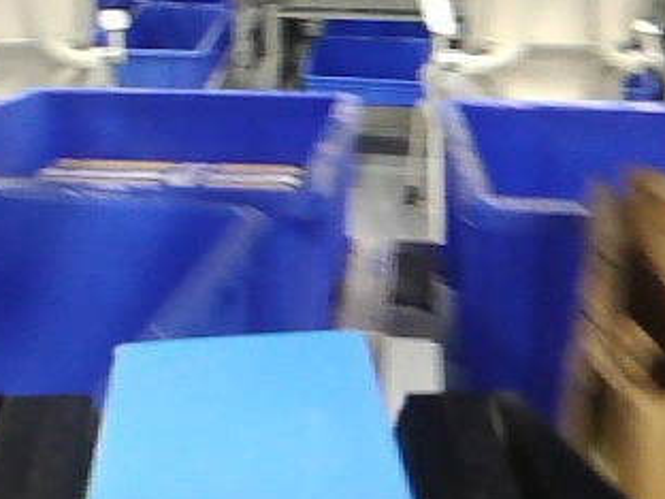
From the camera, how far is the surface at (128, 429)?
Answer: Approximately 104 mm.
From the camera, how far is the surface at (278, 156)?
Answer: Approximately 1002 mm.
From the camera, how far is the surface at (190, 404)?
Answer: Approximately 107 mm.
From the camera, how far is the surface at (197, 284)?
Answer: Approximately 472 mm.
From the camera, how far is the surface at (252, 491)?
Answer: Approximately 95 mm.
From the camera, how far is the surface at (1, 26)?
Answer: Approximately 2367 mm.
